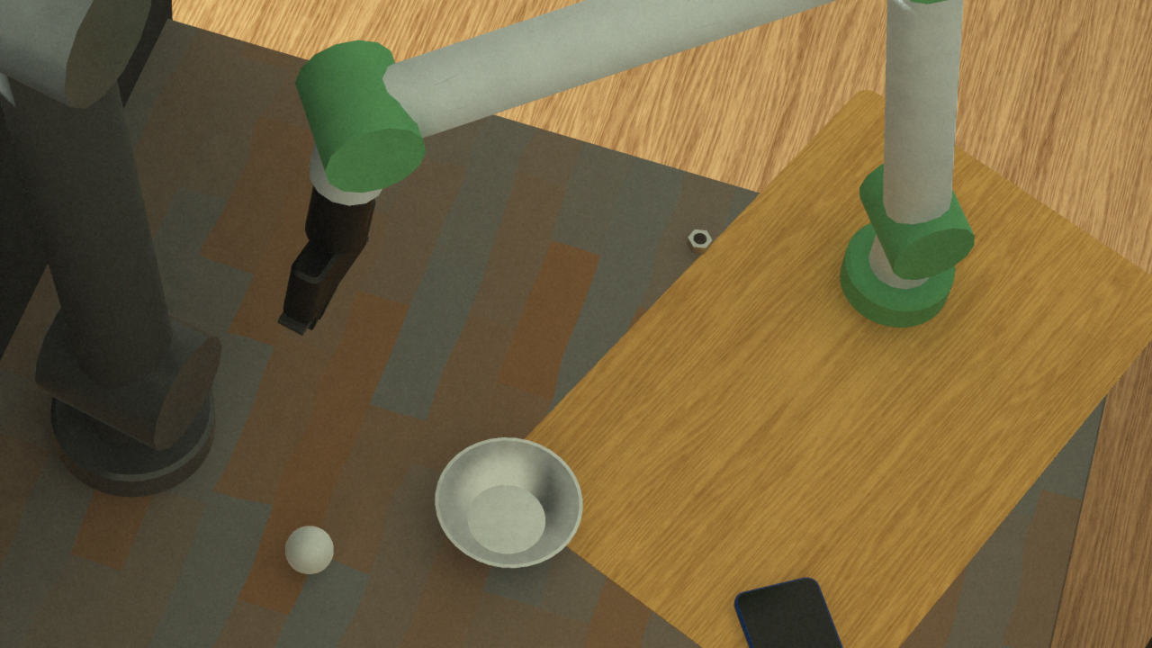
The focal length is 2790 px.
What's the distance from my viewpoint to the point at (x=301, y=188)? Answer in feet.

8.2 ft

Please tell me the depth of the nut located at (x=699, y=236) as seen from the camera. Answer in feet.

8.3 ft

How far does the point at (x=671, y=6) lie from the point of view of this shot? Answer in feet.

6.7 ft

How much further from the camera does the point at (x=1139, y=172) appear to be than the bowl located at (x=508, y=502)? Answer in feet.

3.9 ft

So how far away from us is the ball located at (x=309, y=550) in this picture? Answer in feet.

7.5 ft

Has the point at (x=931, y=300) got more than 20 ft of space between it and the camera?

no

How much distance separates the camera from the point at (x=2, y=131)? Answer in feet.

7.2 ft

